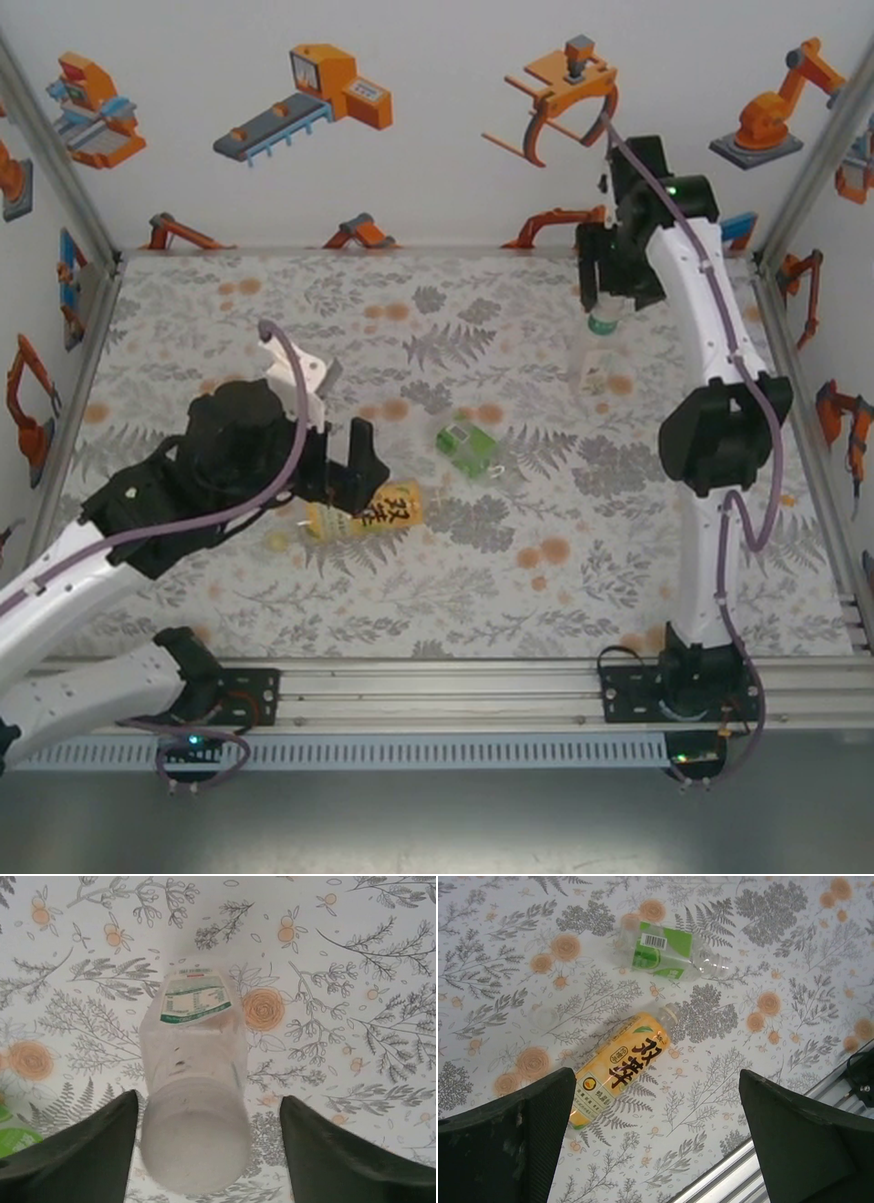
How long would a straight line from the surface at (307, 1190) to the surface at (399, 972) be?
A: 113 cm B: 233 cm C: 26 cm D: 54 cm
C: 26 cm
depth check: the surface at (307, 1190) beyond the surface at (306, 960)?
A: Yes B: No
B: No
depth of the surface at (16, 1041)
A: 15 cm B: 66 cm C: 138 cm D: 32 cm
D: 32 cm
From this vantage point, how far off is the surface at (42, 1167)?
A: 7 cm B: 12 cm
A: 7 cm
For this image, determine the depth of the surface at (399, 972).
A: 31 cm B: 19 cm
A: 31 cm
Which is the more faraway one, the surface at (39, 1139) or the surface at (192, 1084)?
A: the surface at (39, 1139) B: the surface at (192, 1084)
A: the surface at (39, 1139)
